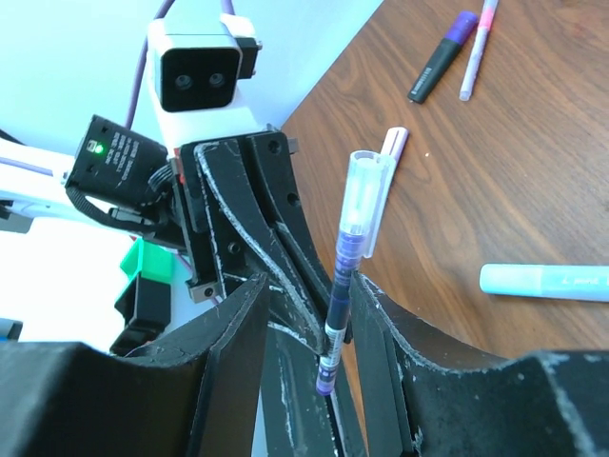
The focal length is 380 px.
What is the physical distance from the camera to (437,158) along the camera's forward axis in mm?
396

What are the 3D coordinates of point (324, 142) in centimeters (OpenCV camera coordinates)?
(2.0, -14.1, 57.3)

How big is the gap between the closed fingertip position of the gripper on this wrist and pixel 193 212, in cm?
9.0

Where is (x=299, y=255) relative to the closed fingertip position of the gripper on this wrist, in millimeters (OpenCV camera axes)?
(-5, -7, 43)

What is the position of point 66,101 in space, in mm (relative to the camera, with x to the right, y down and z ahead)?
(-406, -219, 610)

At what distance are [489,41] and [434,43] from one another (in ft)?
0.26

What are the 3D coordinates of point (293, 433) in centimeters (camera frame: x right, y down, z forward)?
(-2.1, 22.8, 42.6)

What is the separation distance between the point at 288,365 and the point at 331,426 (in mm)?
99

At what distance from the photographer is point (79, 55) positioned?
0.56 meters

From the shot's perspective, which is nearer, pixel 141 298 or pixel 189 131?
pixel 189 131

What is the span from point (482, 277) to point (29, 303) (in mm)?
1619

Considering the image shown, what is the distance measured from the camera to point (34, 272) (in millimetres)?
1392

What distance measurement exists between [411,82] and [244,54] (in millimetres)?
324

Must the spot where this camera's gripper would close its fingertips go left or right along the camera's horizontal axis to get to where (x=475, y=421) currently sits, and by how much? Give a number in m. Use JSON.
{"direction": "right", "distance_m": 0.020}

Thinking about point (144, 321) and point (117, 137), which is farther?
point (144, 321)

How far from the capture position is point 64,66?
22.43 inches

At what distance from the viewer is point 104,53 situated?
22.34 inches

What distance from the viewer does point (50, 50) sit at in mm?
552

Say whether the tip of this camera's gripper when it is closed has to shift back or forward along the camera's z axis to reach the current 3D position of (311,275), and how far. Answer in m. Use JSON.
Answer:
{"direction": "forward", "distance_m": 0.037}

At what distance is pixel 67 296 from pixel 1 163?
117.8cm

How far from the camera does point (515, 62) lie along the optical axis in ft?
1.18

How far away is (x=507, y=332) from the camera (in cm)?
29.0

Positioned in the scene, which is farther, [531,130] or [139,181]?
[531,130]

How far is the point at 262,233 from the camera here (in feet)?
0.63

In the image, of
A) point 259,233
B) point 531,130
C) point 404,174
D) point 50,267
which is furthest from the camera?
point 50,267

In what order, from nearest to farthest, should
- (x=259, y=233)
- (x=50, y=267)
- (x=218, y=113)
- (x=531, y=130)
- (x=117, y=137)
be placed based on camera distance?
(x=259, y=233), (x=218, y=113), (x=117, y=137), (x=531, y=130), (x=50, y=267)

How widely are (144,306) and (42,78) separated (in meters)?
0.45
